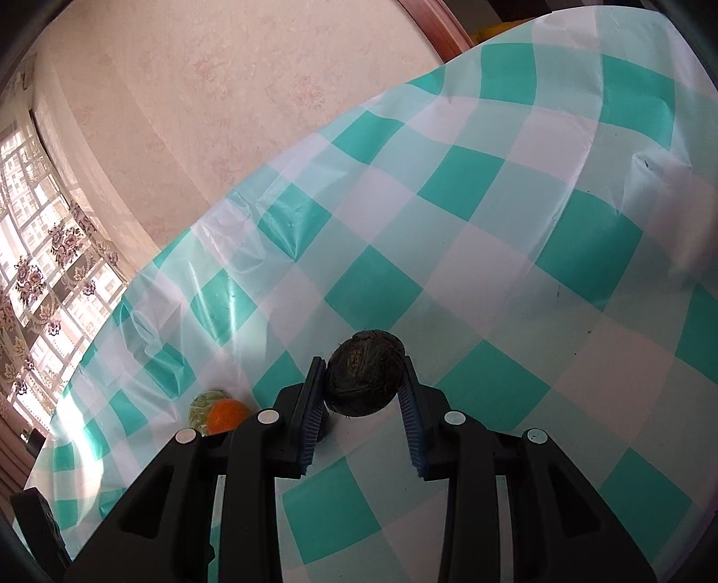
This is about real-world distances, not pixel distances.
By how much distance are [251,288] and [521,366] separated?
0.774 feet

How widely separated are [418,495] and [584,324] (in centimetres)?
13.0

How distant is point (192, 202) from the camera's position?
2.345 feet

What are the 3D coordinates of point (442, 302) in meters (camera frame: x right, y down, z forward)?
(0.055, 0.004, 0.180)

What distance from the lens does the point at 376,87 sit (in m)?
0.41

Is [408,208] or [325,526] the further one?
[408,208]

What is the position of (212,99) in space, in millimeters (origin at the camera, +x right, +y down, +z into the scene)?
(-378, -504, 494)

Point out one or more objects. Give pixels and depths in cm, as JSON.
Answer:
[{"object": "dark round fruit", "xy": [365, 379], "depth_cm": 9.9}, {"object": "wrapped green fruit", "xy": [202, 406], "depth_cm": 21.5}]

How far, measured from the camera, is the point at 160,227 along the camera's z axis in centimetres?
62.2

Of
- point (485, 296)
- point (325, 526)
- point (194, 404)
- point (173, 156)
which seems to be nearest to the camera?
point (325, 526)

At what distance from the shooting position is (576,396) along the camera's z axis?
99mm

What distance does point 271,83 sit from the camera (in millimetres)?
445

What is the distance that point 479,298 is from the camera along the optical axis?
0.17 m

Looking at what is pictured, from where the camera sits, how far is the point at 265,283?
25.4 centimetres

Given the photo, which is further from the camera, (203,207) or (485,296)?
(203,207)

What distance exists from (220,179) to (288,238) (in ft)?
2.04

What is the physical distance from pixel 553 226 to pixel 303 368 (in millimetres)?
206

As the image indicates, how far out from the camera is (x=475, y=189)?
6.86 inches
